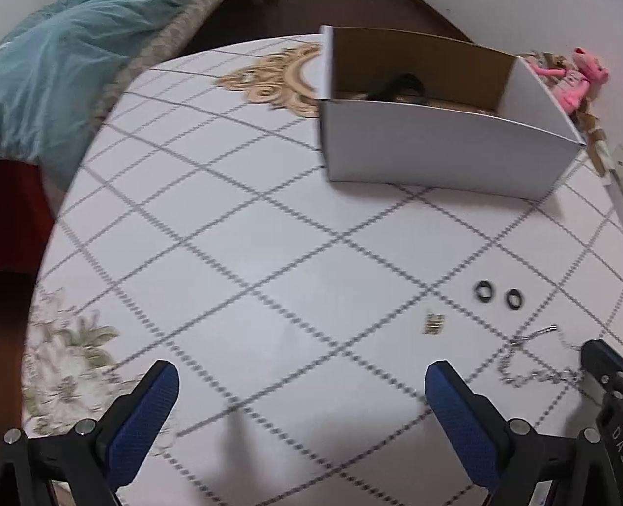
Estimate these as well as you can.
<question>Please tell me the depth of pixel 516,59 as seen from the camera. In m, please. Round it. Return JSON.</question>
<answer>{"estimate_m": 0.18}</answer>
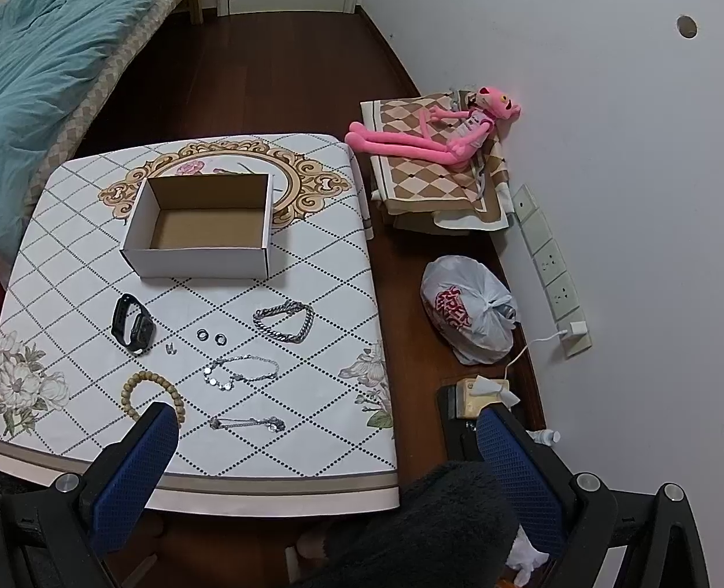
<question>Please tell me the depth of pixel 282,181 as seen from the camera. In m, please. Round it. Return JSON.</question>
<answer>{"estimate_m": 0.52}</answer>
